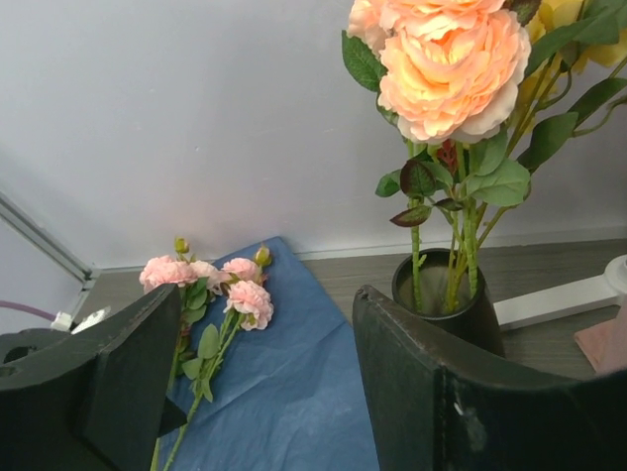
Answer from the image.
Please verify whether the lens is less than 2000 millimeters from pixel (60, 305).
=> yes
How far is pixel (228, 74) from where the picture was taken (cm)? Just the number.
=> 50.6
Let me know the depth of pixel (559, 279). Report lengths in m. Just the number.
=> 0.543
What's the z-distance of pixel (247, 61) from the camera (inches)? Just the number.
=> 19.3
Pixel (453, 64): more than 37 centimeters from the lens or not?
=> no
